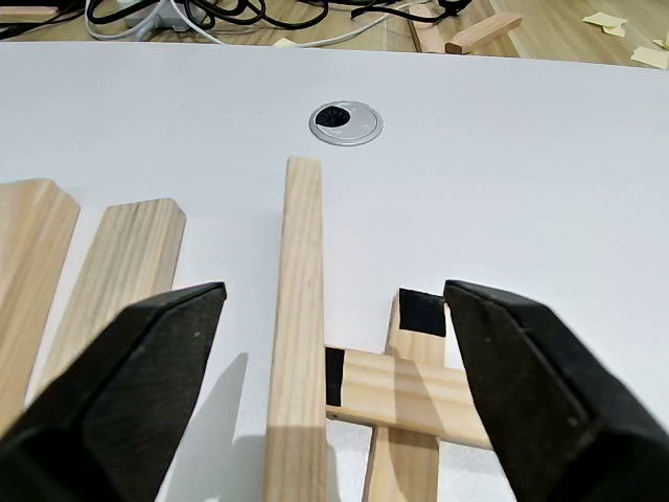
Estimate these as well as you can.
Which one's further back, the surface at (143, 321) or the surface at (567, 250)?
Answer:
The surface at (567, 250)
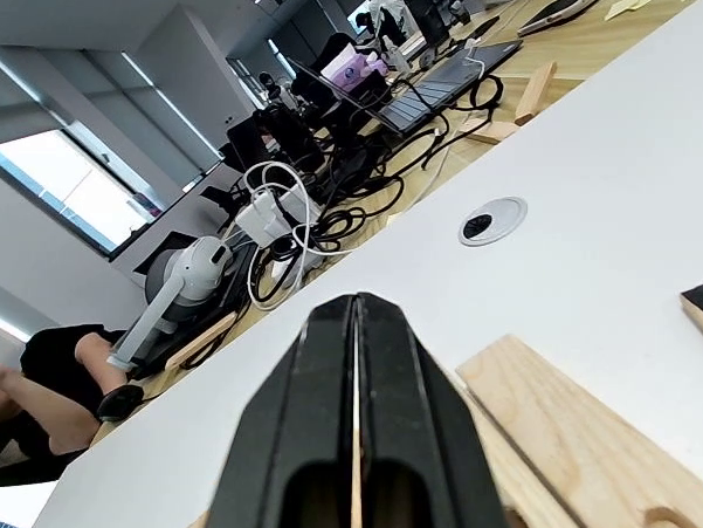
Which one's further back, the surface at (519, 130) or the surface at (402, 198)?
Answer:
The surface at (402, 198)
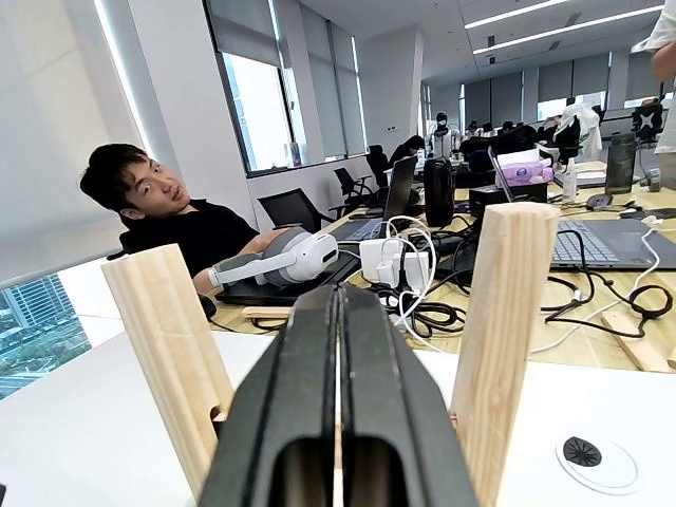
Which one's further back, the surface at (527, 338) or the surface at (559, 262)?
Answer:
The surface at (559, 262)
